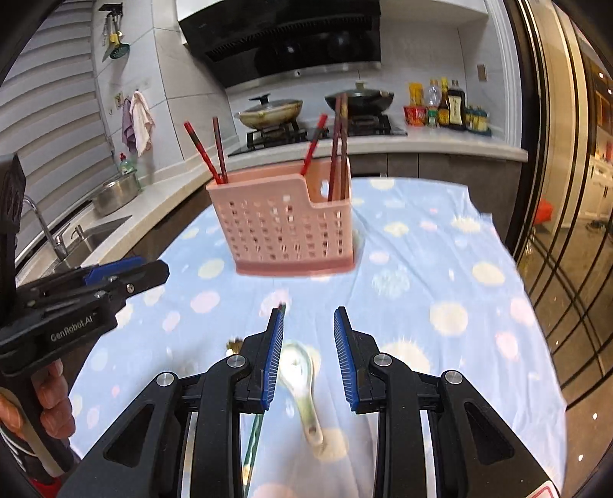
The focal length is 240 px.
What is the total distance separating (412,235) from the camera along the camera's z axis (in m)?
0.37

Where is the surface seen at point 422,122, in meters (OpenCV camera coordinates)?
(0.585, -0.695, 0.973)

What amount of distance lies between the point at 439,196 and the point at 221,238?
487 millimetres

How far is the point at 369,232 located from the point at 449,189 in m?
0.28

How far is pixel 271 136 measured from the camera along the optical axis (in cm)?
102.9

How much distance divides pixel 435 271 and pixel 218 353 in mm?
305

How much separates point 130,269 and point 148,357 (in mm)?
210

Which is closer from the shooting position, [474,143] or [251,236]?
[251,236]

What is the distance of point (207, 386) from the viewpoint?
0.206ft

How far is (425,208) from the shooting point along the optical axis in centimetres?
43.9

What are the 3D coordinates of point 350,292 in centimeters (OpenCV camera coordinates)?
(5.5, 4.5, 30.2)

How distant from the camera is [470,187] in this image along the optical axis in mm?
764

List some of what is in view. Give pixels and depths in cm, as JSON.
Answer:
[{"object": "white soup spoon", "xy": [302, 387], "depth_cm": 21.0}]

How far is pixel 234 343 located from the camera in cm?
25.4

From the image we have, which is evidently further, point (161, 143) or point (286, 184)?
point (161, 143)

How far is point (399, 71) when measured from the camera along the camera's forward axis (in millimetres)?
946

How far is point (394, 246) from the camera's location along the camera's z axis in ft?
1.18

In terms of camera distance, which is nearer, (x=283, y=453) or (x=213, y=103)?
(x=283, y=453)
